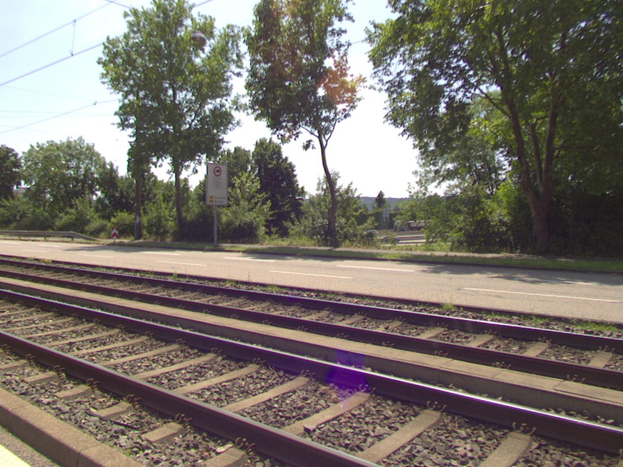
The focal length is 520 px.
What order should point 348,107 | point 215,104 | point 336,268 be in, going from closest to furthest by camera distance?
point 336,268 < point 348,107 < point 215,104

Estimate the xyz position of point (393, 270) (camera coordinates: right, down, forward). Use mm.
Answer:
(2594, 1141, 16908)

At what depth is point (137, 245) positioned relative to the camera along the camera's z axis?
32927 mm

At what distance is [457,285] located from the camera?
12673 millimetres

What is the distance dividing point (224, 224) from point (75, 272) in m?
22.4

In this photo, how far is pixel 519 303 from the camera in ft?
31.1

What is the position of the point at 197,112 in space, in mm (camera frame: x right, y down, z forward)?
(-8594, -8895, 38311)

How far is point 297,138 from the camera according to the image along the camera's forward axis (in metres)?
28.1

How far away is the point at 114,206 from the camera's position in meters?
49.5

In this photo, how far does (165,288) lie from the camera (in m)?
11.5

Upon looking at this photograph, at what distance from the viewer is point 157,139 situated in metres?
35.0

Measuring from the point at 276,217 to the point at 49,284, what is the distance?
1696 inches

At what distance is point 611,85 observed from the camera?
1884cm

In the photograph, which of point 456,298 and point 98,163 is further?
point 98,163

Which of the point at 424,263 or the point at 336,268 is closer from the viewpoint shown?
the point at 336,268

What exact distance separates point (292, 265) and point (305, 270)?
2.31m

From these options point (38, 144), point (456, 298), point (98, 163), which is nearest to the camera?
point (456, 298)

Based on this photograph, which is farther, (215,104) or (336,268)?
(215,104)

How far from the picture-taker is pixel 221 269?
16.2 meters

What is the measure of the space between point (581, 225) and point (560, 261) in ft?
19.1

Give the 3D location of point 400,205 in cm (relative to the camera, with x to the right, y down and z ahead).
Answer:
(1061, -335, 6298)

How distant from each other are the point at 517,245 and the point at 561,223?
2187 mm

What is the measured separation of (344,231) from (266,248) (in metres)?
4.76
